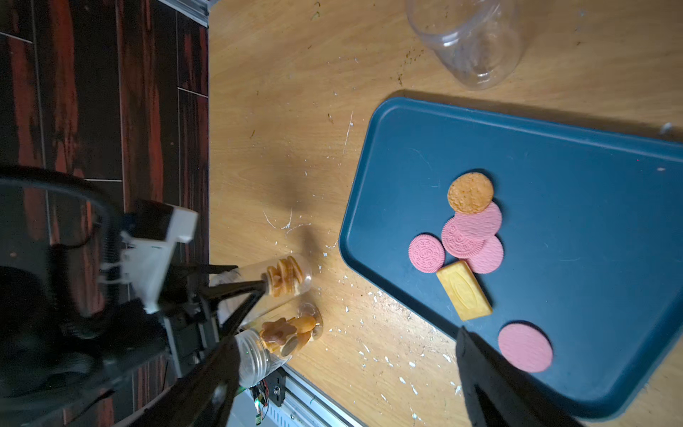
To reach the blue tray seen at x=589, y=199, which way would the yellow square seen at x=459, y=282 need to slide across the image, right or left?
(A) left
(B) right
(B) right
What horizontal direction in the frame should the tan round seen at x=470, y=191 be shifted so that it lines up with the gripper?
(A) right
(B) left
(B) left
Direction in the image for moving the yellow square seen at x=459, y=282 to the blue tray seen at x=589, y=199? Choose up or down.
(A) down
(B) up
(B) up
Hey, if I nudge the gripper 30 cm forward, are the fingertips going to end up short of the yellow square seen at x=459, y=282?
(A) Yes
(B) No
(B) No
